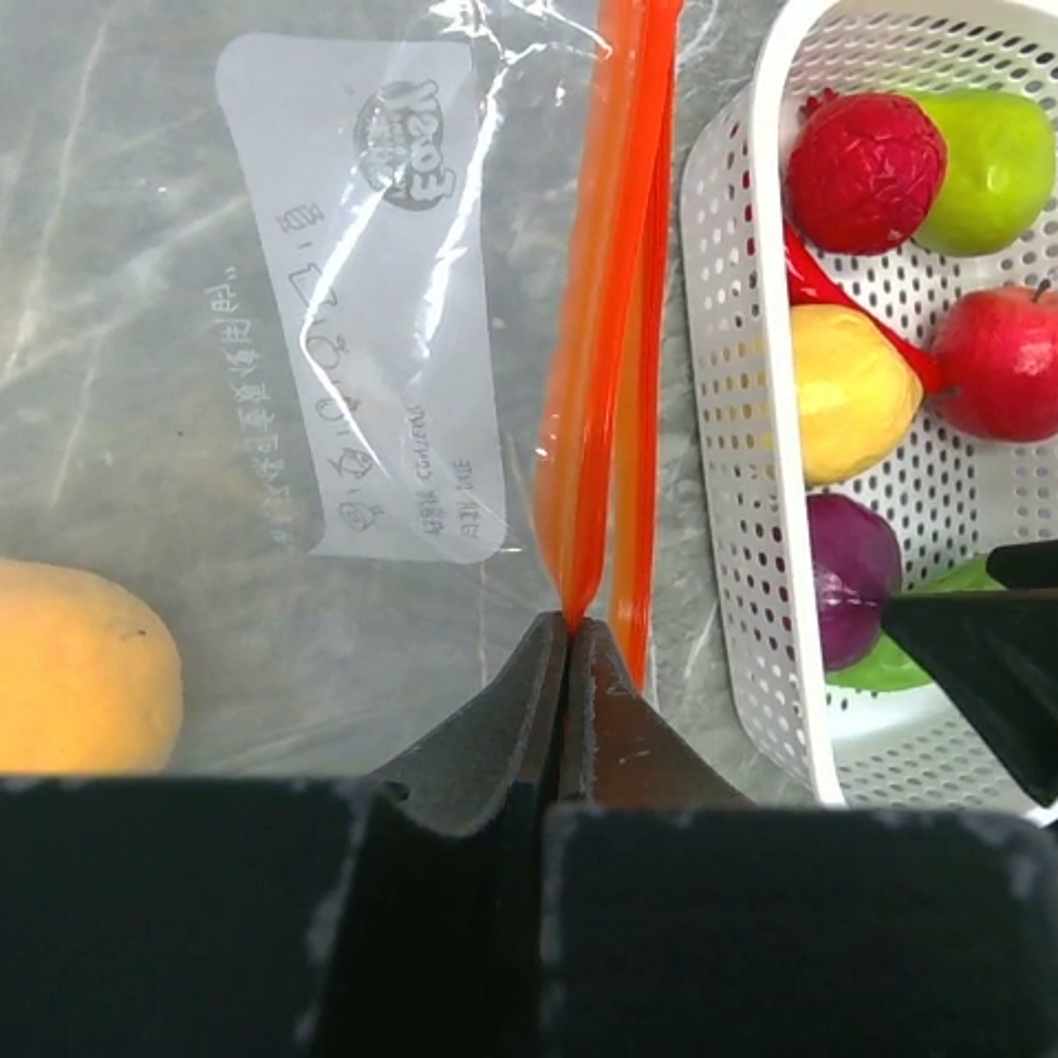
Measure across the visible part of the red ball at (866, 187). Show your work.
Actual size ≈ 6.3 cm
Edges: (866, 93), (866, 254)
Size in pixels = 254 - 93 = 161 px
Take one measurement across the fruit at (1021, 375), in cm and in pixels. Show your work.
Actual size ≈ 7.2 cm
Edges: (1016, 287), (1025, 441)
Size in pixels = √((1025 - 1016)² + (441 - 287)²) = 154 px
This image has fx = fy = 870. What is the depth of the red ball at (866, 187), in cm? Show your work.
Depth = focal length · actual size / size in pixels = 870 · 6.3 / 161 = 34.0 cm
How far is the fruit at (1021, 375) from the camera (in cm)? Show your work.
Depth = focal length · actual size / size in pixels = 870 · 7.2 / 154 = 40.7 cm
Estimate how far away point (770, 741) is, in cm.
36.8
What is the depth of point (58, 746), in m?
0.21
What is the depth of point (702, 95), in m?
0.37
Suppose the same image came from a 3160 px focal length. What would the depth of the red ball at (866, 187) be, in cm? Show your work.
Depth = focal length · actual size / size in pixels = 3160 · 6.3 / 161 = 123.7 cm
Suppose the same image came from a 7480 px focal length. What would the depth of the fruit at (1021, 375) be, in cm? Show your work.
Depth = focal length · actual size / size in pixels = 7480 · 7.2 / 154 = 349.7 cm
